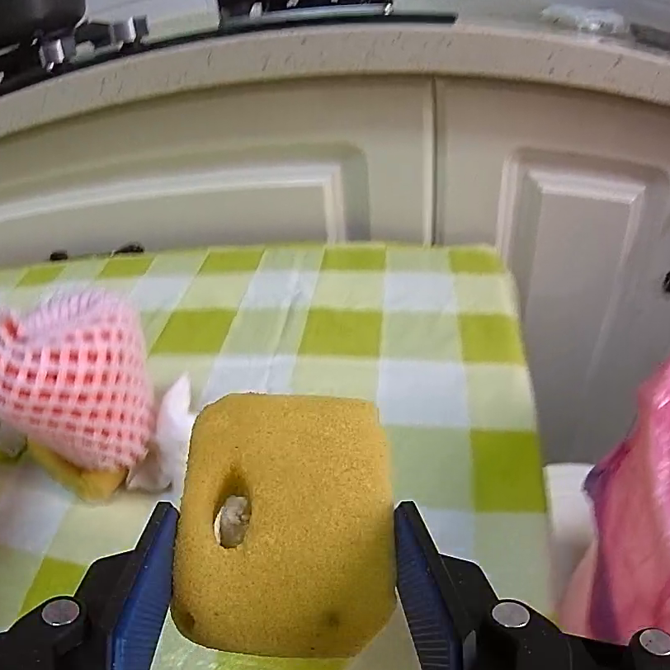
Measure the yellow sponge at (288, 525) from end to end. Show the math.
Actual size ≈ 5.0 cm
Opposite edges: (178, 521), (393, 530)
Size in the image = √((393 − 178)² + (530 − 521)²) = 215 px
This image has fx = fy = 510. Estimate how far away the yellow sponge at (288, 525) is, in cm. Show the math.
Distance = focal length × actual size / size in the image = 510 × 5.0 / 215 = 11.9 cm
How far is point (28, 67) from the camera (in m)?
0.587
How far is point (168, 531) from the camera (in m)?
0.110
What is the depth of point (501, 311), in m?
0.356
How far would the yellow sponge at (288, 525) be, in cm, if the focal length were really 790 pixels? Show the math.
Distance = focal length × actual size / size in the image = 790 × 5.0 / 215 = 18.4 cm
